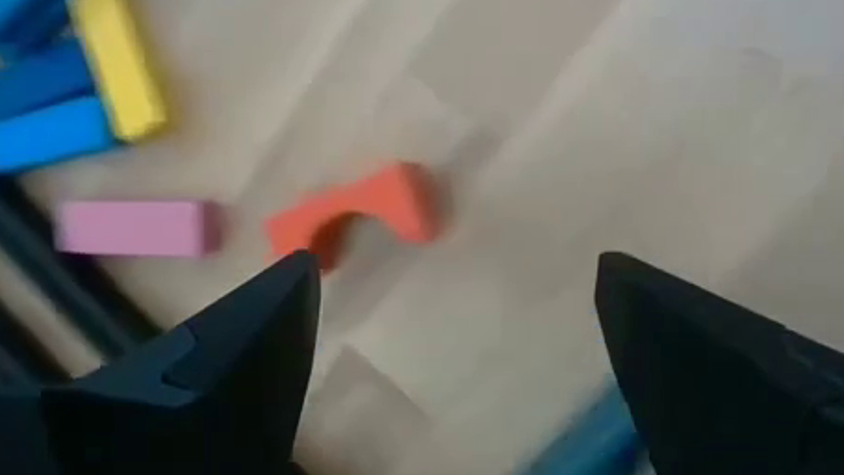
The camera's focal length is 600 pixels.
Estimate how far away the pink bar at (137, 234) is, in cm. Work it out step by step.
Actual size ≈ 2.3 cm
Edge pixels: (137, 203), (137, 255)
Size in the image = 255 - 203 = 52 px
Depth = focal length * actual size / size in the image = 600 * 2.3 / 52 = 26.5 cm
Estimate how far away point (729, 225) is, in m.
0.214
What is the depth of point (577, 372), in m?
0.229
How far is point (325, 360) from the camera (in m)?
0.259
